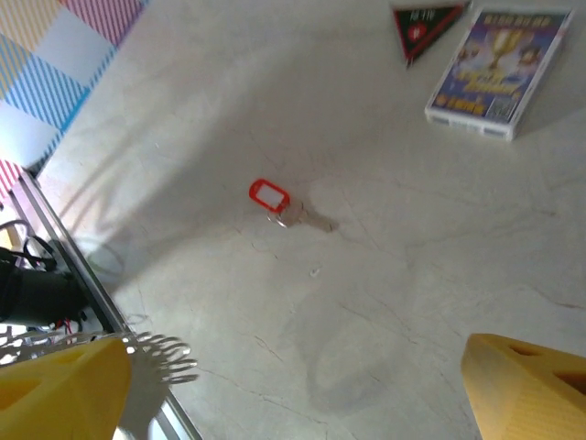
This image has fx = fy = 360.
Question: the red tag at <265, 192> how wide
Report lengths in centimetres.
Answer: 2.1 centimetres

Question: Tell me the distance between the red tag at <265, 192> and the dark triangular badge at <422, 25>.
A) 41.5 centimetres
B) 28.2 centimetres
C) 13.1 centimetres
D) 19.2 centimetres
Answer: D

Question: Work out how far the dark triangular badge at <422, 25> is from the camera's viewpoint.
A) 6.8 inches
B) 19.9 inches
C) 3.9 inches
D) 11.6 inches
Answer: D

